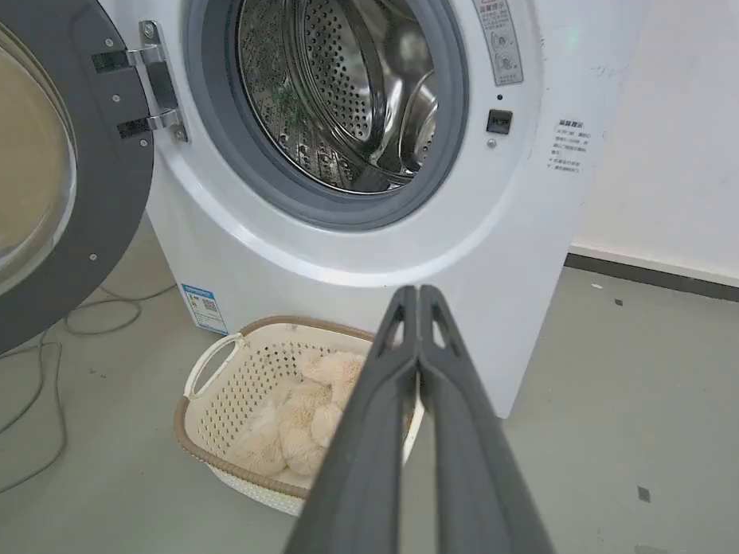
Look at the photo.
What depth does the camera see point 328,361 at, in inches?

The camera is 22 in from point 328,361.

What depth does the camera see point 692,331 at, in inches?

The camera is 31 in from point 692,331.

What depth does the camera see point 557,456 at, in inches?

The camera is 23 in from point 557,456.

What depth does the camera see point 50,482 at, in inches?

The camera is 24 in from point 50,482.

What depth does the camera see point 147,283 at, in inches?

The camera is 38 in from point 147,283.

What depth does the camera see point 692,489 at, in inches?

The camera is 21 in from point 692,489.

